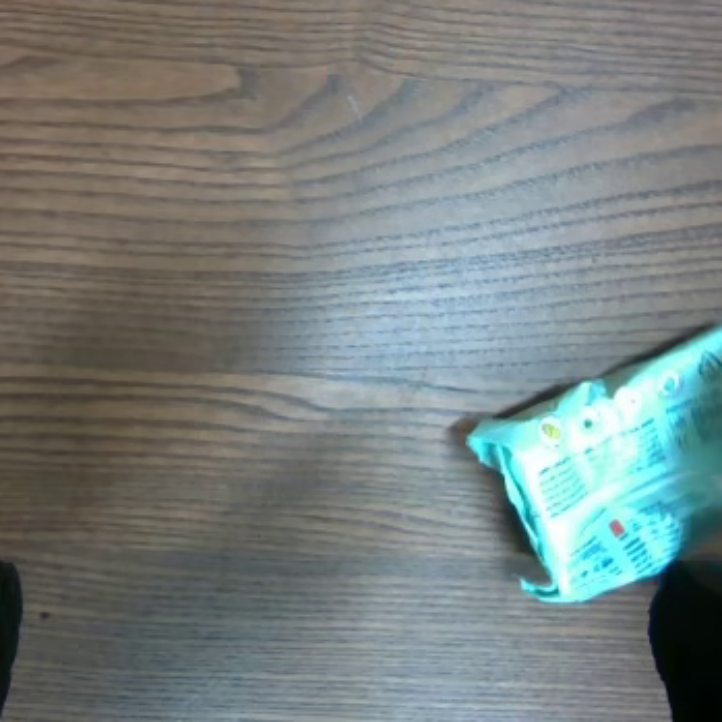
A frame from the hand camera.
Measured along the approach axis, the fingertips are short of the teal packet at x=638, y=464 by 0.138 meters.
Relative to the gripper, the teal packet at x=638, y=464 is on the right.
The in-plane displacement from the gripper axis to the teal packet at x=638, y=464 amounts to 0.117 meters right and 0.077 meters down.
